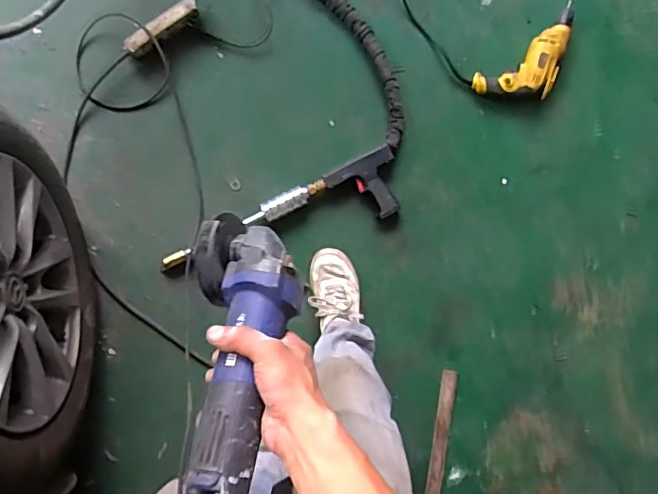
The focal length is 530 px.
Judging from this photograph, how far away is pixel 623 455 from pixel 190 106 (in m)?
1.345

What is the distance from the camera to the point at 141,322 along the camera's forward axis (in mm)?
1184

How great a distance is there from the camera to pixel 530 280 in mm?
1327

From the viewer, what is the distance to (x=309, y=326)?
1.183 metres

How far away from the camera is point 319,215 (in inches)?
48.04

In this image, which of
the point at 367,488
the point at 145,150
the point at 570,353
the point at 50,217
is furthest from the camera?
the point at 570,353

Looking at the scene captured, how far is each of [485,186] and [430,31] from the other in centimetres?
41.1

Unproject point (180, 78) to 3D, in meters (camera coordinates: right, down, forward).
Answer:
(-0.339, -0.384, 1.194)

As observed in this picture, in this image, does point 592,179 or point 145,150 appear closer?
point 145,150

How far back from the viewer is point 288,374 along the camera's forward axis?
0.443 meters

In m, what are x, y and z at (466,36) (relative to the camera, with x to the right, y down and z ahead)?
(0.344, -0.524, 1.323)

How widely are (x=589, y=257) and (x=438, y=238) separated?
0.405 metres

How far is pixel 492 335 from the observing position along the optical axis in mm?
1277

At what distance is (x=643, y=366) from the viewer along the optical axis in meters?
1.371

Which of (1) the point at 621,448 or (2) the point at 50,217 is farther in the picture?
(1) the point at 621,448

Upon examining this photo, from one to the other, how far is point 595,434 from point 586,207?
561 mm

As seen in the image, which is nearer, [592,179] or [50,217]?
[50,217]

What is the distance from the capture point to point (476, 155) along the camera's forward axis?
1316 mm

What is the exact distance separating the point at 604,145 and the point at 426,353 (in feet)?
2.377

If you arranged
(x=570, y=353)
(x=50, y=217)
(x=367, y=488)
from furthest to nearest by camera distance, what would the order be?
(x=570, y=353)
(x=50, y=217)
(x=367, y=488)

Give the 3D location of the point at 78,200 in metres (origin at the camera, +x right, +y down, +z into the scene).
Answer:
(-0.561, -0.105, 1.167)

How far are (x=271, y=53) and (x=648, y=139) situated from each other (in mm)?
987

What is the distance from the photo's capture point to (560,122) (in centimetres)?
134.9
